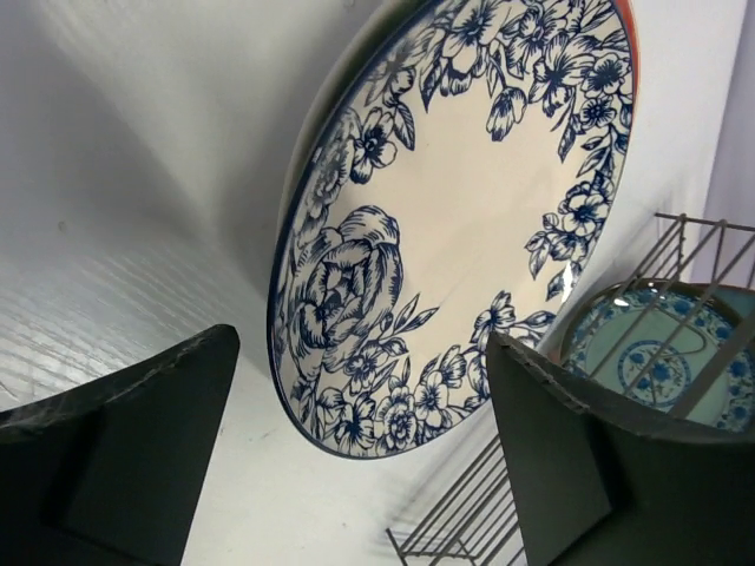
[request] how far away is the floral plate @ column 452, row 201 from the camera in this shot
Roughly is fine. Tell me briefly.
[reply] It's about 0.21 metres away.
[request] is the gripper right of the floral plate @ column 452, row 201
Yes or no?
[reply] No.
